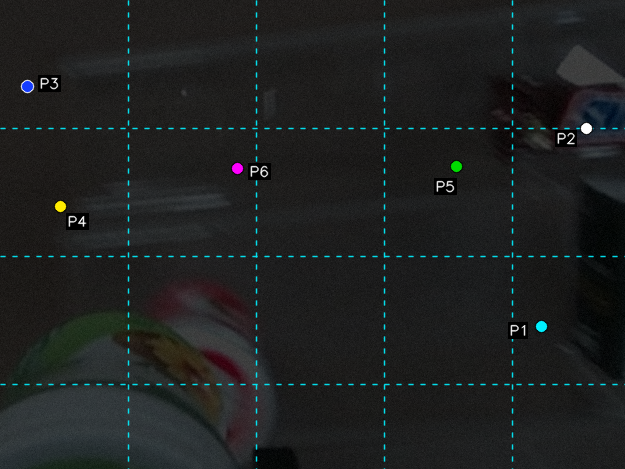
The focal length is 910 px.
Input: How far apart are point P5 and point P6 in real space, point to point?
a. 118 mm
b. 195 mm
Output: a
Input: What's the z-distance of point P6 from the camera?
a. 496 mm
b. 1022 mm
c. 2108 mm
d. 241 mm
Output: a
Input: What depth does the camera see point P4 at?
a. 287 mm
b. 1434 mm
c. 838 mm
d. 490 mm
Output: d
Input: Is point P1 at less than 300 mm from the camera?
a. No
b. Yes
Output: a
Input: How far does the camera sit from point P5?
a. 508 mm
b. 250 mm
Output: a
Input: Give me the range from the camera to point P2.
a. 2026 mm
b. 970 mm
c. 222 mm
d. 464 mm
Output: d
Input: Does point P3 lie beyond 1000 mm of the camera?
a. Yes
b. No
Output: b
